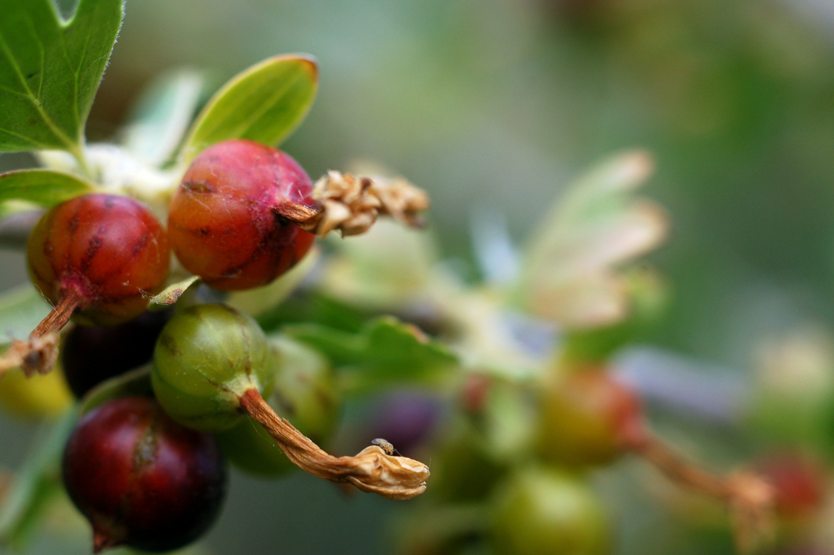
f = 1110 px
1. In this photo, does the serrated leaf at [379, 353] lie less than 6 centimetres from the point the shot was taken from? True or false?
false
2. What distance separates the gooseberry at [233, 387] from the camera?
6.9 centimetres
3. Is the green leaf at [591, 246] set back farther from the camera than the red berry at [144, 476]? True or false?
true
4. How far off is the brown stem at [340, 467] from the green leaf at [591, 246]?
4.3 centimetres
